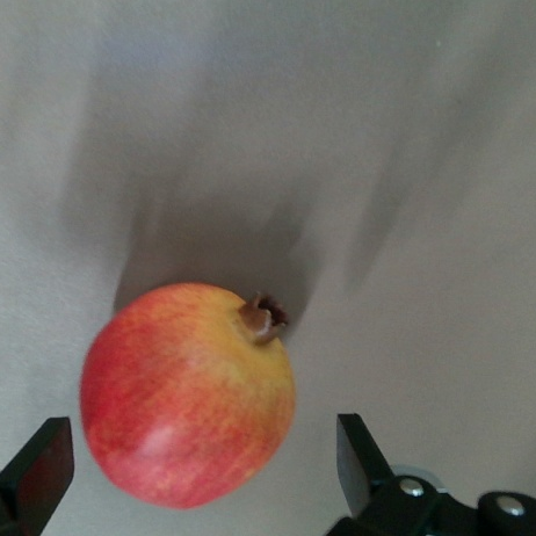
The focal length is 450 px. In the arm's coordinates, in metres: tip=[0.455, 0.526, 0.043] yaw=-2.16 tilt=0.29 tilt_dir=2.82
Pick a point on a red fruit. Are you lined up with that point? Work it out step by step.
Red fruit: pixel (187, 388)
Where the gripper would land: (205, 422)
Error right in the image: about -0.005 m
Error up in the image: about 0.027 m
Image right, in the arm's axes = (cos(yaw), sin(yaw)) = (cos(-2.16), sin(-2.16)) = (-0.556, -0.831)
Image up, in the arm's axes = (-sin(yaw), cos(yaw)) = (0.831, -0.556)
Move = error right * image right + error up * image up = -0.005 * (-0.556, -0.831) + 0.027 * (0.831, -0.556) = (0.025, -0.011) m
New position = tip + move = (0.455, 0.526) + (0.025, -0.011) = (0.480, 0.515) m
Length of the move = sqrt(0.025^2 + (-0.011)^2) = 0.027 m
Lined up (within 0.02 m)? 0.027 >= 0.02, so no
